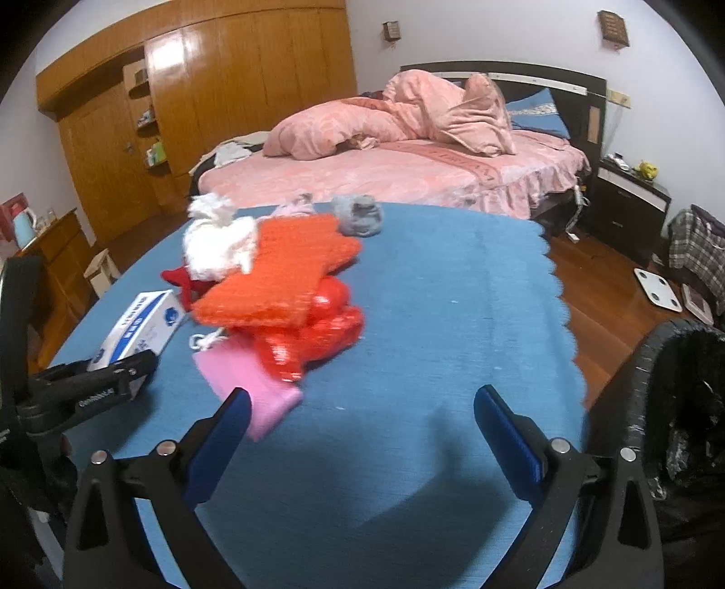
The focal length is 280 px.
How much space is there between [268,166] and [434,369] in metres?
0.975

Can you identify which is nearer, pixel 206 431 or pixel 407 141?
pixel 206 431

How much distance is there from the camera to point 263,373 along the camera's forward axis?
14.9cm

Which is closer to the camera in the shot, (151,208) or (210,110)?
(210,110)

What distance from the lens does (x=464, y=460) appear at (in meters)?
0.122

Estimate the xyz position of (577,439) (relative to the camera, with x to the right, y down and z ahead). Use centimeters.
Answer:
(12.9, 7.8, 11.6)

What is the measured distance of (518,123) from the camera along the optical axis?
1242 millimetres

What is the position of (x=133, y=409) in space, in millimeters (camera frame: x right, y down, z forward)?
(-181, 79, 154)

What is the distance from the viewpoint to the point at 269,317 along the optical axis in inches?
5.15

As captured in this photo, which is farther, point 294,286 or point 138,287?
point 138,287

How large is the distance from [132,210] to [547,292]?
3.669 metres

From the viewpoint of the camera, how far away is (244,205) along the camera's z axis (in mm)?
562

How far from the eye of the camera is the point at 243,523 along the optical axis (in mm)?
102

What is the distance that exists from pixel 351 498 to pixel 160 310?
212 millimetres

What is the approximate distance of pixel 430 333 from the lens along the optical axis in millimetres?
188

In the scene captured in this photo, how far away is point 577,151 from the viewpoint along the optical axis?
1.079 metres

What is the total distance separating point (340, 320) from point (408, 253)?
0.443ft
